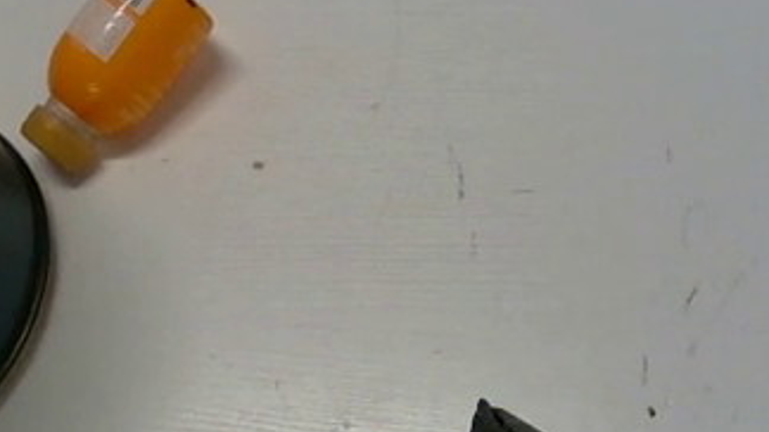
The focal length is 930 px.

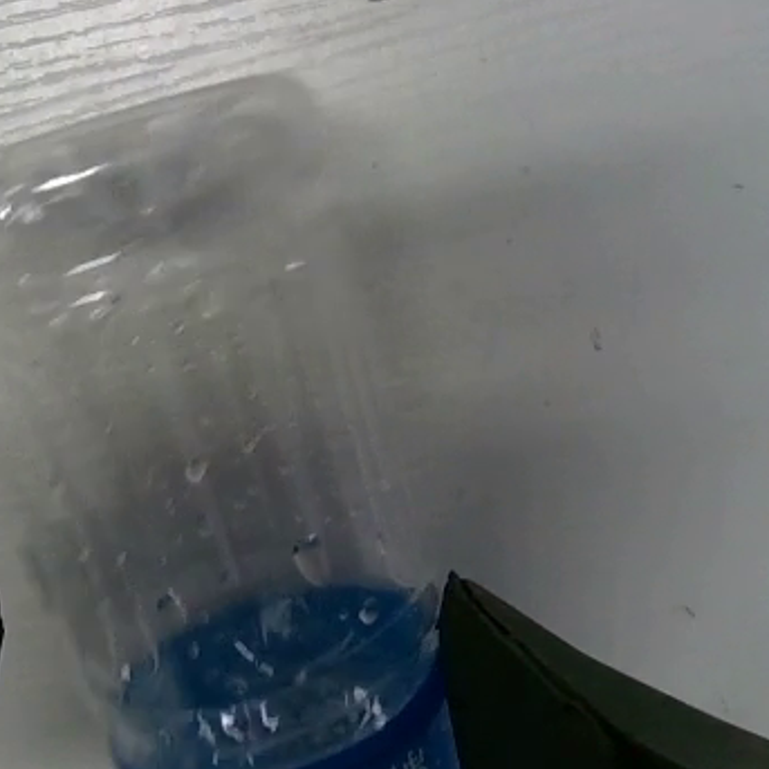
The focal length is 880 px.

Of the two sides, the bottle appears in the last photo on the left.
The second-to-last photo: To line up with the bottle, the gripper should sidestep left.
